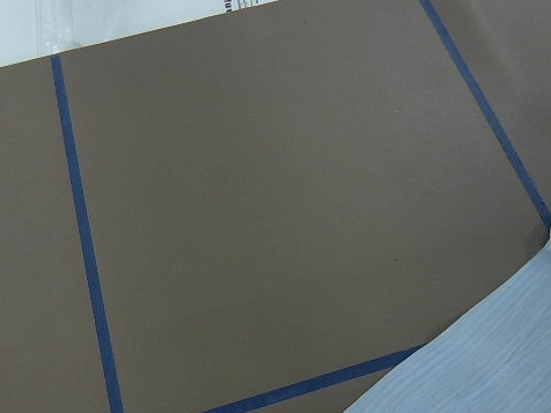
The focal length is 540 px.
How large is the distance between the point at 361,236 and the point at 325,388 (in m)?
0.14

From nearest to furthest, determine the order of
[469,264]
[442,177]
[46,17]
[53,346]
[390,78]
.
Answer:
[53,346] → [469,264] → [442,177] → [390,78] → [46,17]

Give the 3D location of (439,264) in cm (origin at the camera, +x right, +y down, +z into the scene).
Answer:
(14.3, 5.1, 47.2)

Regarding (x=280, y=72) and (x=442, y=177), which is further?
(x=280, y=72)

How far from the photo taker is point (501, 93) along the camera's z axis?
553mm

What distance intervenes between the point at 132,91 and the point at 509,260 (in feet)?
1.30

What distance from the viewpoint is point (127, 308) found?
0.45 meters

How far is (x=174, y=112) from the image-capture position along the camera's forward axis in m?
0.54

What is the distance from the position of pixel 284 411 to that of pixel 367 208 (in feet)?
0.64

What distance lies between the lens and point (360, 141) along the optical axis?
52.7 centimetres

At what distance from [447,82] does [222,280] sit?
1.001 feet

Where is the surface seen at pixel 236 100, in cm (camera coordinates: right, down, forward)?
(-3.9, -10.7, 54.9)

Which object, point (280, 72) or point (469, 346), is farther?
point (280, 72)

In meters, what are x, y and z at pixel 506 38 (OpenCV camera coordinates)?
(0.243, -0.176, 0.585)

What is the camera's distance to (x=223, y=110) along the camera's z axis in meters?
0.54

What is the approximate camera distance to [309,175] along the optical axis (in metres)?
0.51

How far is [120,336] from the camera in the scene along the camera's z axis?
44.3 centimetres

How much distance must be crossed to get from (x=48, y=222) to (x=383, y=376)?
0.33 metres

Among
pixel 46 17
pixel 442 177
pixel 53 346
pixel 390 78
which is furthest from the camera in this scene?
pixel 46 17

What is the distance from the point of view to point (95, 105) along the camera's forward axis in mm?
545

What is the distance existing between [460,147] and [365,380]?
0.24 meters

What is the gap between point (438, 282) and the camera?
0.47m

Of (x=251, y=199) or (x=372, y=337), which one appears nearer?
(x=372, y=337)
